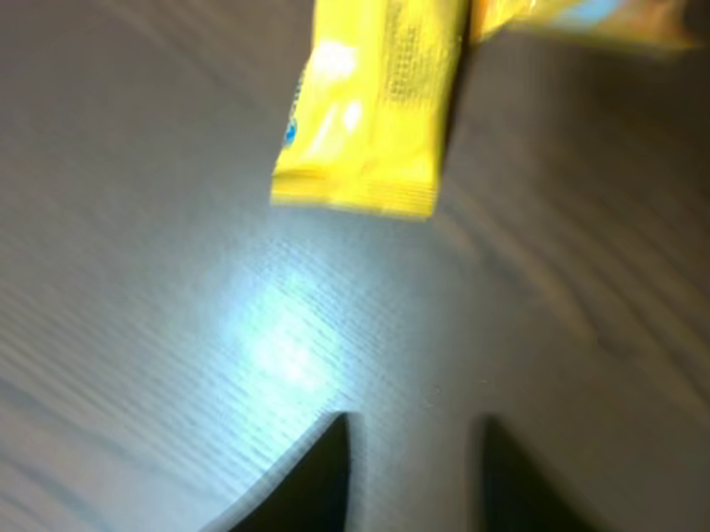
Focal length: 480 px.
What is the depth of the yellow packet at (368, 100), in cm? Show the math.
Real size ≈ 5.3 cm
Endpoints: (298, 89), (445, 113)
Size in the image = √((445 − 298)² + (113 − 89)²) = 149 px
Depth = focal length × real size ÷ size in the image = 480 × 5.3 ÷ 149 = 17.1 cm
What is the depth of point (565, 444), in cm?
22.3
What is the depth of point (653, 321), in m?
0.205
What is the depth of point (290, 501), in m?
0.060
